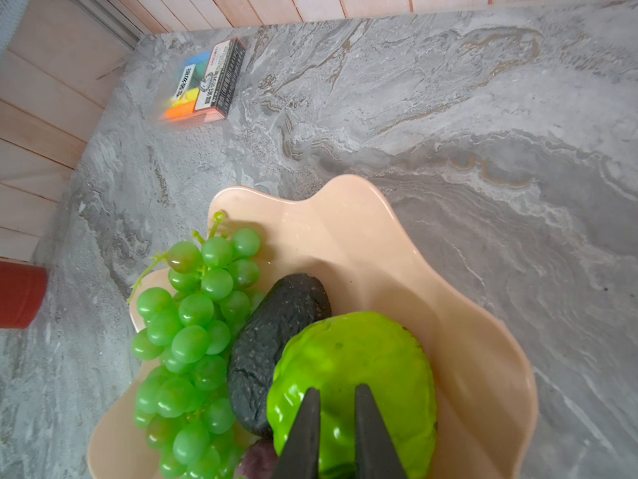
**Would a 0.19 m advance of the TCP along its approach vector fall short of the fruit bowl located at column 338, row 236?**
No.

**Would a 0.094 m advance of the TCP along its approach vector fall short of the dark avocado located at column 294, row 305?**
No.

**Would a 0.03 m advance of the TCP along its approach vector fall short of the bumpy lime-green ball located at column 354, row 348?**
No.

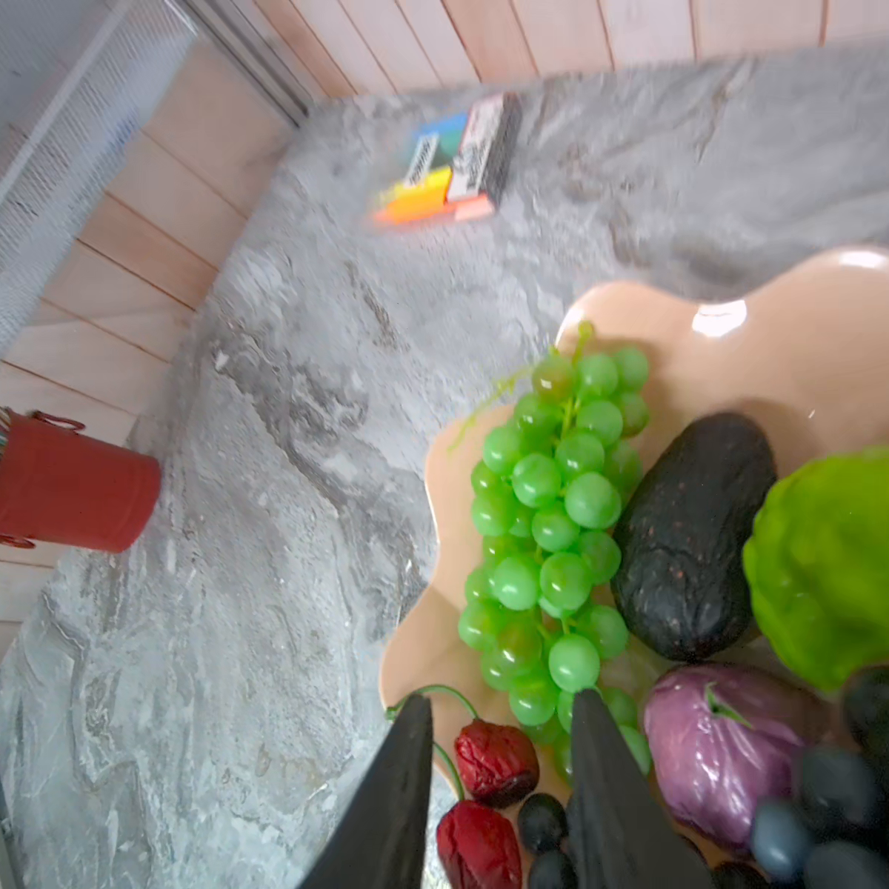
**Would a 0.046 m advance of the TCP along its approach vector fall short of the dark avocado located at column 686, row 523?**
Yes.

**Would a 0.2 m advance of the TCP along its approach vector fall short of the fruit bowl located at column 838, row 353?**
No.

